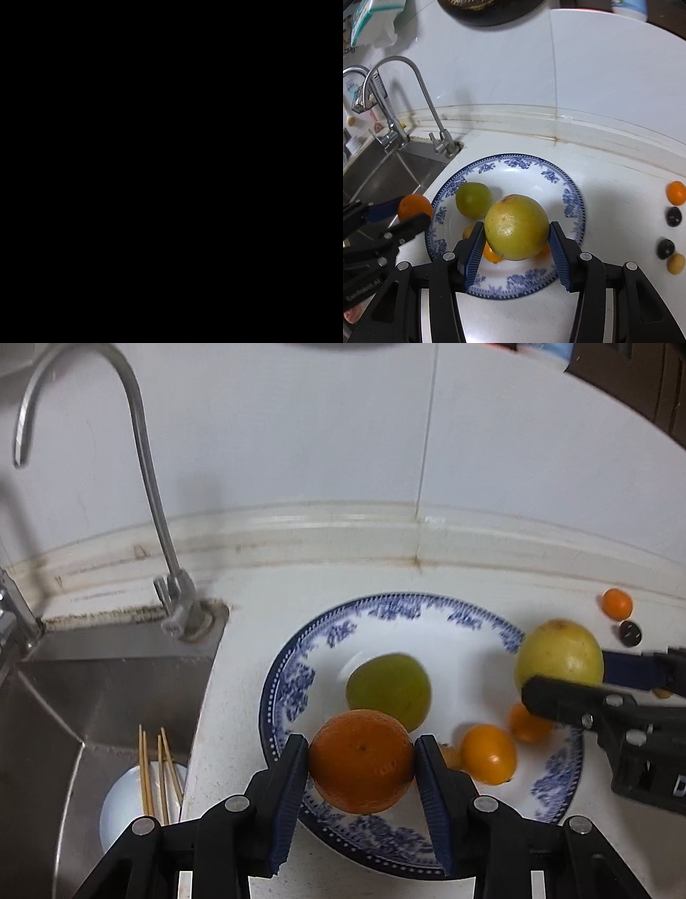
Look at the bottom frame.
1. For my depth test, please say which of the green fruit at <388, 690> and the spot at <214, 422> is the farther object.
the spot at <214, 422>
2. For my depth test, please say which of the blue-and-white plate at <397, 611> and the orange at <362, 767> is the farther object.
the blue-and-white plate
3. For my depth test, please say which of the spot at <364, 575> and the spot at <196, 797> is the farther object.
the spot at <364, 575>
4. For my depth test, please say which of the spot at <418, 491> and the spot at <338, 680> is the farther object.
the spot at <418, 491>
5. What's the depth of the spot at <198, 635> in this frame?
10.9 in
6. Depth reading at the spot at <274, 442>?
10.5 in
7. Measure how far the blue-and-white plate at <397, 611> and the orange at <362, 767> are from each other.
6.9 in
